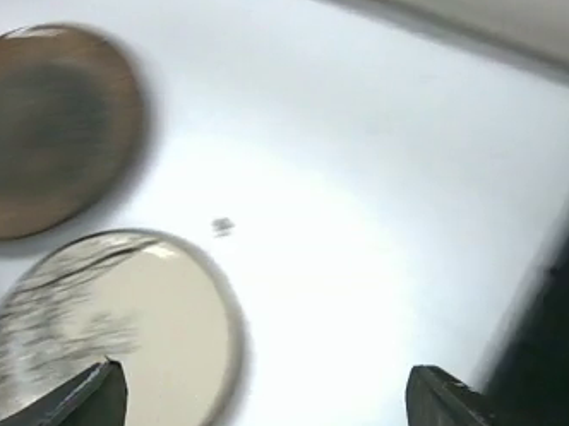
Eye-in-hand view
1. Can you tell me the distance from the gripper's fingers to the cream leaf-motif plate @ 134,298?
approximately 0.434 metres
